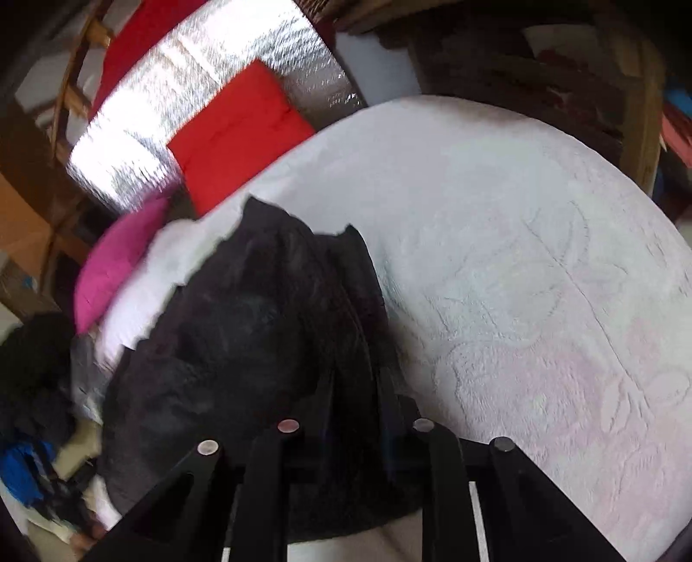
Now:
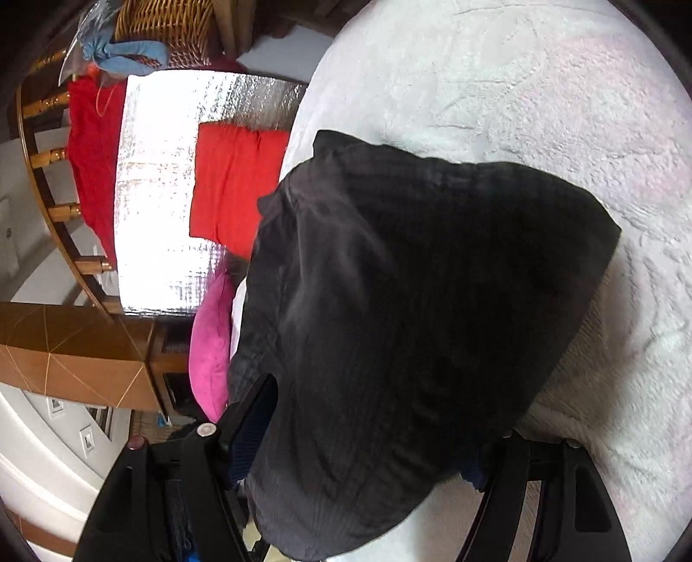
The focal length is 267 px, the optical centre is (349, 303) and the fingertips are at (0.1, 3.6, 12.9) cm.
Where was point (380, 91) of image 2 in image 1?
[416, 214]
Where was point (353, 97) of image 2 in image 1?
[391, 187]
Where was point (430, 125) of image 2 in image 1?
[424, 294]
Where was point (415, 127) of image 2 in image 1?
[413, 283]
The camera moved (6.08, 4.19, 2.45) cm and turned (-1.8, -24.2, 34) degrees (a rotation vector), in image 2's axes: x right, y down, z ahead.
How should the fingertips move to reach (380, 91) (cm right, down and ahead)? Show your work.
Same point in image 1: (416, 214)
Lens distortion: too large to triangulate
Depth by eye ≈ 17.0 cm
Right of the camera ≈ 2.6 cm
Down from the camera ≈ -17.8 cm
Offset = (right, down, depth) − fingertips = (2.6, -17.8, 17.0) − (0.1, 3.6, 12.9) = (2.5, -21.4, 4.1) cm
Is that point where the fingertips would close? no
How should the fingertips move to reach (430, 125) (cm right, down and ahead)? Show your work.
Same point in image 1: (424, 294)
Lens distortion: too large to triangulate
Depth by eye ≈ 12.3 cm
Right of the camera ≈ 4.6 cm
Down from the camera ≈ -10.3 cm
Offset = (right, down, depth) − fingertips = (4.6, -10.3, 12.3) − (0.1, 3.6, 12.9) = (4.5, -13.9, -0.6) cm
Is that point where the fingertips would close? no
